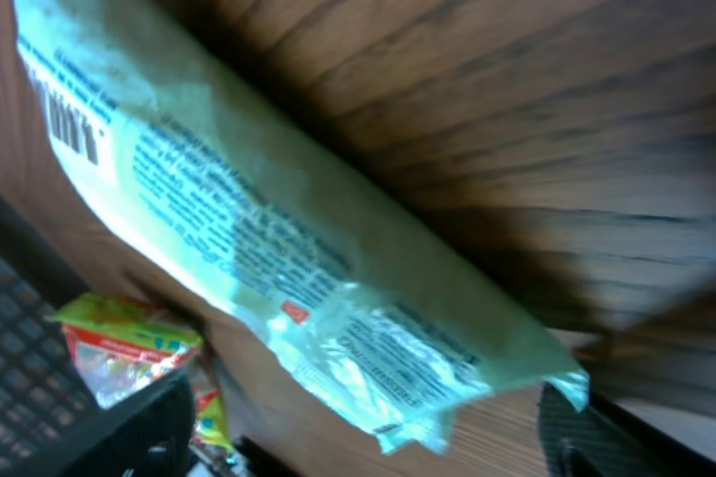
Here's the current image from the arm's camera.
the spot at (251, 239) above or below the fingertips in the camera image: above
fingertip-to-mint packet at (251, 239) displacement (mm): left by 19, up by 40, back by 5
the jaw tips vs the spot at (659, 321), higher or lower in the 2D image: lower
